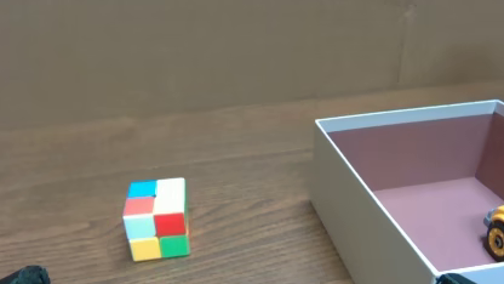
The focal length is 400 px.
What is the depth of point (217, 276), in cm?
32.3
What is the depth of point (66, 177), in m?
0.461
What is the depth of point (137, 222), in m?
0.318
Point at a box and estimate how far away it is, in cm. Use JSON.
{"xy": [424, 165], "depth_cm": 41.1}
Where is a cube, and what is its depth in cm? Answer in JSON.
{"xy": [154, 214], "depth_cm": 31.6}
